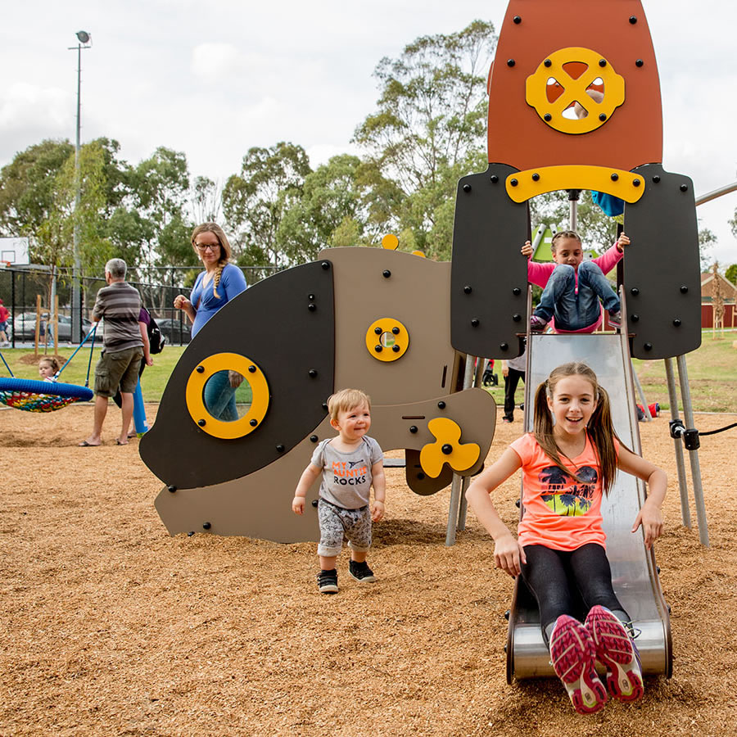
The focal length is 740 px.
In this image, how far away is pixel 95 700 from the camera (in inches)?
92.7

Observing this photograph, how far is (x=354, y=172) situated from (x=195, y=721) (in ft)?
132

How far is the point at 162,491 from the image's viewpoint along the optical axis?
4227mm

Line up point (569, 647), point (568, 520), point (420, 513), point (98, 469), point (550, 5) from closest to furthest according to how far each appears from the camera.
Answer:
point (569, 647), point (568, 520), point (550, 5), point (420, 513), point (98, 469)

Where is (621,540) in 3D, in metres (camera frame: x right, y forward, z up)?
(0.97, 2.85, -0.66)

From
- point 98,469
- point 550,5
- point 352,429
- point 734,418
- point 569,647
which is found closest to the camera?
point 569,647

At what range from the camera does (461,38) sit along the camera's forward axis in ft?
118

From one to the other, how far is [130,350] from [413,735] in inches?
232

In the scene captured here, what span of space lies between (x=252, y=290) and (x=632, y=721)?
280 centimetres

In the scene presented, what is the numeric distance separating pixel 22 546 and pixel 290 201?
41953 mm

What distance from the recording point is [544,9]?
3.95 m

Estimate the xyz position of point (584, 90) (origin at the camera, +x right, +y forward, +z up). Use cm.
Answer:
(112, 386, 145)

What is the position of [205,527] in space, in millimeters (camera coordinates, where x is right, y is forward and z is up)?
(-915, 4176, -896)

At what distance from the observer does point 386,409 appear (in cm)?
390

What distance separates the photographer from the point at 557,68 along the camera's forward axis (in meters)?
3.90

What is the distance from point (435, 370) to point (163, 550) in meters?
1.75

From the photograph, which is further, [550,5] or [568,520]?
[550,5]

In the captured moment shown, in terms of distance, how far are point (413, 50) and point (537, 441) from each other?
1494 inches

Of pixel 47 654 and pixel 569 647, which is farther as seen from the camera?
pixel 47 654

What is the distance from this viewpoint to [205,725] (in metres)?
2.19

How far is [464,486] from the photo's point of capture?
4.51 m

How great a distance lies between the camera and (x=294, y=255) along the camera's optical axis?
43031 millimetres

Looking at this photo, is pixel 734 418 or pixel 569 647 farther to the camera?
pixel 734 418
